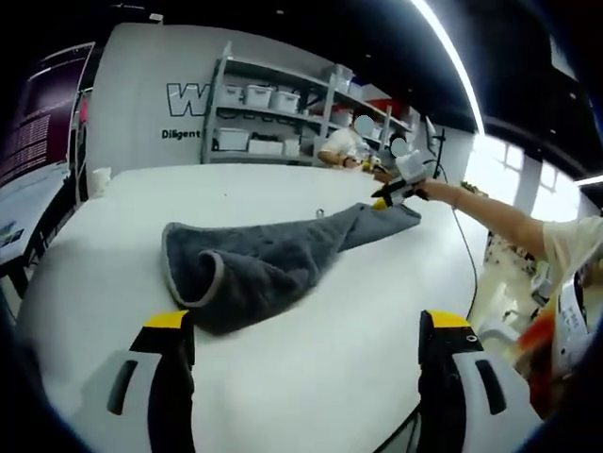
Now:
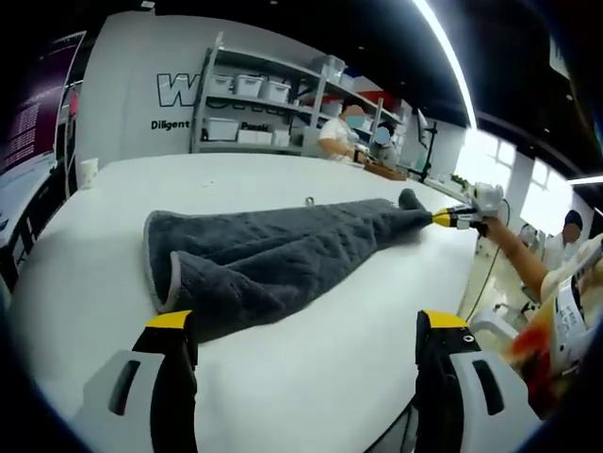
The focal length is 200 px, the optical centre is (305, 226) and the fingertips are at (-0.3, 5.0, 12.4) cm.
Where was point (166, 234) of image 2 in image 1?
[183, 246]
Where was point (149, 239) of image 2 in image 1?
[167, 250]
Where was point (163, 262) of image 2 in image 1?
[183, 273]
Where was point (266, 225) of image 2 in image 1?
[279, 238]
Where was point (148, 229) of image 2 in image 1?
[165, 241]
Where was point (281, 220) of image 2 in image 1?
[292, 233]
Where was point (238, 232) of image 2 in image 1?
[253, 246]
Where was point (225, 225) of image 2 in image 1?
[240, 238]
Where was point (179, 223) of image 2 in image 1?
[195, 235]
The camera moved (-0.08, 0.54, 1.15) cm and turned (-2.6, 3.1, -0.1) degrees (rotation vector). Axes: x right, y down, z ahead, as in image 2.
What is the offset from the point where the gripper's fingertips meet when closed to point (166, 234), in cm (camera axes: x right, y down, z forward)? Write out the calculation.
Same point in image 1: (183, 246)
Lens distortion: too large to triangulate
Depth by eye ≈ 23.6 cm
Right of the camera ≈ -19.9 cm
Down from the camera ≈ 1.2 cm
From the fingertips = (right, down, depth) - fingertips = (-19.9, 1.2, 23.6) - (-0.3, 5.0, 12.4) = (-19.6, -3.8, 11.2) cm
Between the fingers? no
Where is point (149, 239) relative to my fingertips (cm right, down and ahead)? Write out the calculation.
Same point in image 1: (167, 250)
Lens distortion: too large to triangulate
Depth by eye ≈ 20.7 cm
Right of the camera ≈ -20.9 cm
Down from the camera ≈ 1.7 cm
From the fingertips = (right, down, depth) - fingertips = (-20.9, 1.7, 20.7) - (-0.3, 5.0, 12.4) = (-20.6, -3.3, 8.3) cm
Between the fingers? no
